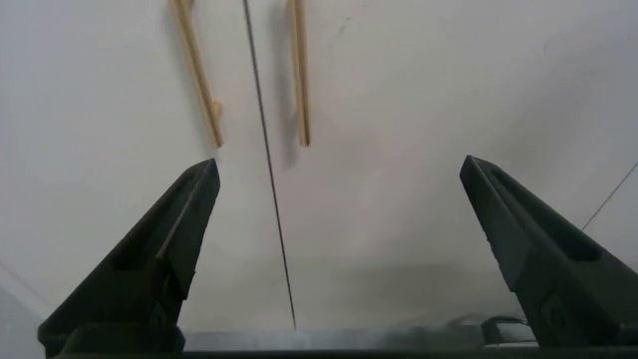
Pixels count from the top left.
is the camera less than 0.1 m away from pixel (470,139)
nope
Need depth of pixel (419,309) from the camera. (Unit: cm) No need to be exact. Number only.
56
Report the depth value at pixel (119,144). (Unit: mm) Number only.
296
